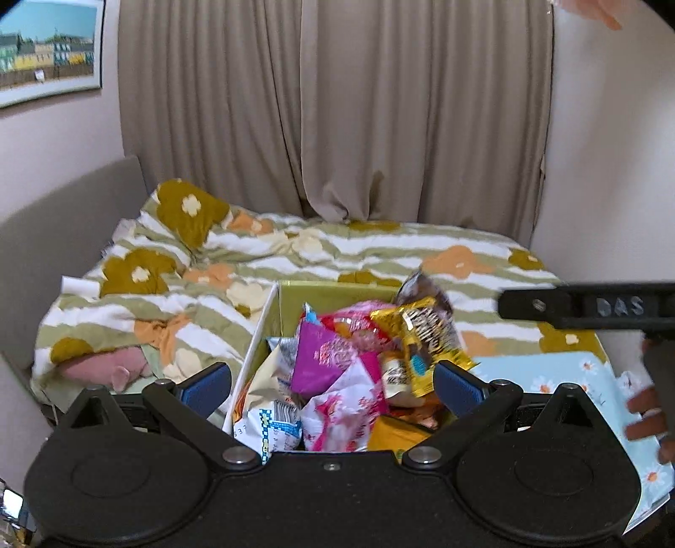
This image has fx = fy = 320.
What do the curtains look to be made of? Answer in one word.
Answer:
Fabric
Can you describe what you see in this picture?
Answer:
A black gripper with blue pads is in front of an open box full of colourful packets, with a flower-patterned bed and closed curtains behind it.
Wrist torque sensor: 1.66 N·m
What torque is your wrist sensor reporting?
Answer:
1.66 N·m
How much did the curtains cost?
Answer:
I can't tell from a photo.
Please report the distance between the lens and the magenta pack near (324, 358). Report lengths in millimetres. Roughly is fine. Number only.
Answer:
333
Would you say the light-blue daisy cloth near (549, 370) is behind the yellow snack bag near (430, 342), depth-wise, from the camera's view? Answer yes or no.
Answer:
Yes
